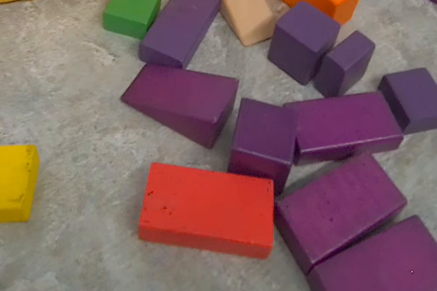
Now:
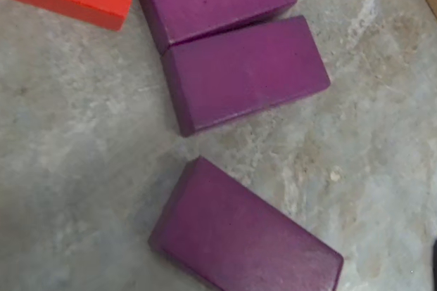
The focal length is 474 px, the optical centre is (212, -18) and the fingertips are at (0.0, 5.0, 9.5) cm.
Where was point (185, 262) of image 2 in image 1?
out of view
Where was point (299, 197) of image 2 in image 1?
out of view
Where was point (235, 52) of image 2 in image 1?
[367, 261]
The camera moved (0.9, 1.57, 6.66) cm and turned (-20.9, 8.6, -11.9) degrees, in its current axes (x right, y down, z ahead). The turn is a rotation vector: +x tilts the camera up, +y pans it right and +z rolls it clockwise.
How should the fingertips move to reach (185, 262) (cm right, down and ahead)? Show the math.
Same point in image 1: out of view, so can't triangulate
Estimated depth: about 14.4 cm
Right of the camera: about -0.8 cm
Down from the camera: about 8.0 cm
From the fingertips = (right, down, depth) - fingertips = (-0.8, 8.0, 14.4) - (0.0, 5.0, 9.5) = (-0.8, 3.0, 4.9) cm
Would closing now pinch that exact spot? no
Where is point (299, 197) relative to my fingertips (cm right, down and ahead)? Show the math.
Same point in image 1: out of view, so can't triangulate
Estimated depth: about 17.7 cm
Right of the camera: about 3.3 cm
Down from the camera: about 7.5 cm
From the fingertips = (right, down, depth) - fingertips = (3.3, 7.5, 17.7) - (0.0, 5.0, 9.5) = (3.3, 2.5, 8.2) cm
Would closing now pinch that exact spot? no
